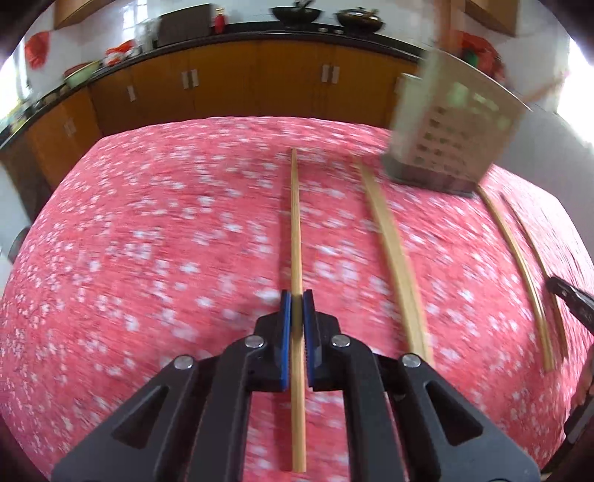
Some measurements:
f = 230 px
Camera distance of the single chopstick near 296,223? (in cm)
Approximately 16.1 cm
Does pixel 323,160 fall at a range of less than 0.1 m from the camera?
Nope
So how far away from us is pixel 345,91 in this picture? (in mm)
Approximately 1052 mm
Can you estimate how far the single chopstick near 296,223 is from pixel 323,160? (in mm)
Approximately 96 mm
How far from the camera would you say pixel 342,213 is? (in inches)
Approximately 7.0 in
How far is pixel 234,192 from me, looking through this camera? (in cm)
Approximately 18.3 cm
